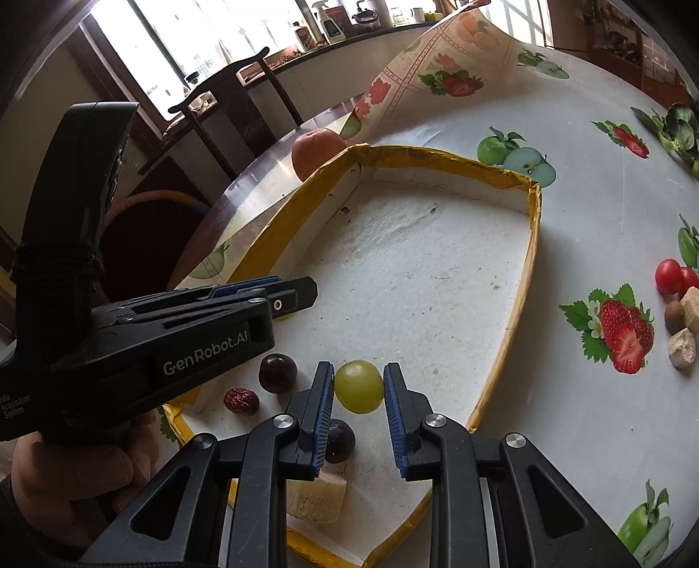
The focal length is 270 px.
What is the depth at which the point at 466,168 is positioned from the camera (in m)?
0.196

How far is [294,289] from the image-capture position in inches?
5.66

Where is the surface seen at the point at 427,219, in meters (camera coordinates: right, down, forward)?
(0.061, -0.069, 0.219)

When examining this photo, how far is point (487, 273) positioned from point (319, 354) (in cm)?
13.5

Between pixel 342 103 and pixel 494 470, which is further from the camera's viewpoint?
pixel 342 103

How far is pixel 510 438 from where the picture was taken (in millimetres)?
66

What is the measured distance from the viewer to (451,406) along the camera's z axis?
143 mm

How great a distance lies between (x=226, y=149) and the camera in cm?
88.9

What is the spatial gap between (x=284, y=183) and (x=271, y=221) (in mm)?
239

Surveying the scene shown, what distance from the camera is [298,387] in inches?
7.11

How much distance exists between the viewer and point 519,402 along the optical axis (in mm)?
132

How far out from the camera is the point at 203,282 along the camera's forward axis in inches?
9.50

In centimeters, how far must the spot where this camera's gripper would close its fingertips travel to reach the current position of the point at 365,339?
5.6

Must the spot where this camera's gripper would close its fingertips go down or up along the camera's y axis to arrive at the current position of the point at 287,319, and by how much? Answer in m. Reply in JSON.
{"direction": "up", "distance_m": 0.021}

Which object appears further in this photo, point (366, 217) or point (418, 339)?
point (366, 217)

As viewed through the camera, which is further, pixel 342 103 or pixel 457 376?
pixel 342 103

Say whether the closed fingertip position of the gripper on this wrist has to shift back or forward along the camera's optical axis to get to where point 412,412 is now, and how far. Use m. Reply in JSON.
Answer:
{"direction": "back", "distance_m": 0.044}

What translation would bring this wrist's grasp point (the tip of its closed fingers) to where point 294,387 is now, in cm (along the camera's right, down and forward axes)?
(-4.6, 2.5, 5.2)

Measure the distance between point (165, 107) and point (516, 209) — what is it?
1.348 metres

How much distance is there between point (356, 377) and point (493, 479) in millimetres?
73

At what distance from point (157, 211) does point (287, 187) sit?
0.932 m

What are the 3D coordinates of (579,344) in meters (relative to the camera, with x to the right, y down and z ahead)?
(0.149, 0.030, 0.133)

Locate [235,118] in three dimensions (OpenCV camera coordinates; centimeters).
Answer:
(-48.3, -72.4, 80.5)

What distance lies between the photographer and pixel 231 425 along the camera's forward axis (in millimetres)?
179

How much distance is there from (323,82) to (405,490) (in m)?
1.347

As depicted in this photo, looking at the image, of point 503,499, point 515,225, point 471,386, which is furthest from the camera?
point 515,225

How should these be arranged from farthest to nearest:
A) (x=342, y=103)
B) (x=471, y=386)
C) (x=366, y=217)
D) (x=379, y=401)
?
(x=342, y=103), (x=366, y=217), (x=471, y=386), (x=379, y=401)
